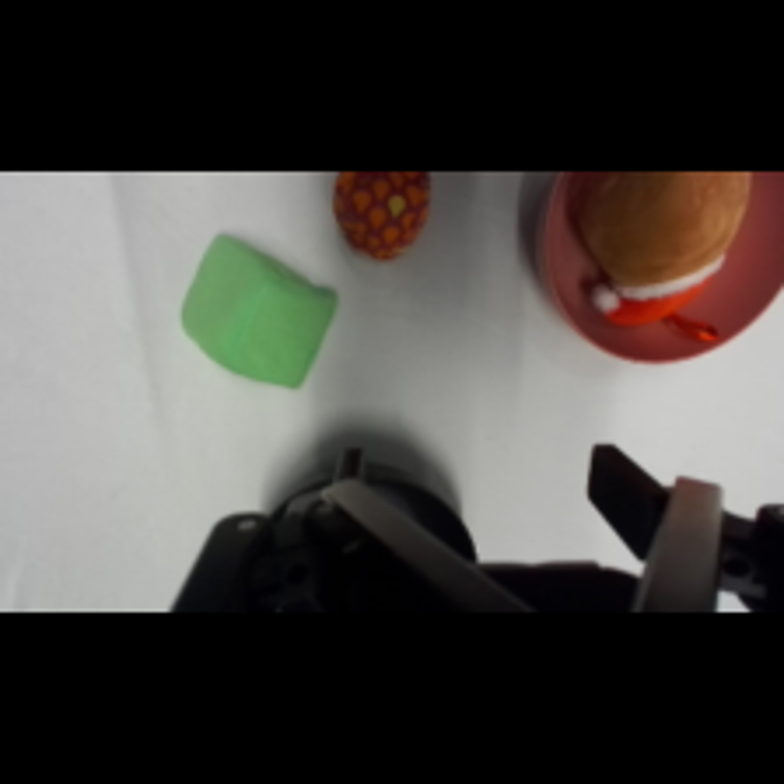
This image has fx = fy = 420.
<question>Were the wrist camera rolled upside down about its lens axis, would the green block at (x=260, y=309) show up to the right or left of the red ball?</question>
<answer>right</answer>
<question>If a robot told to pick up whichever of the green block at (x=260, y=309) or the red ball is on the right grabbed the wrong one, which did it grab?</question>
<answer>the green block</answer>
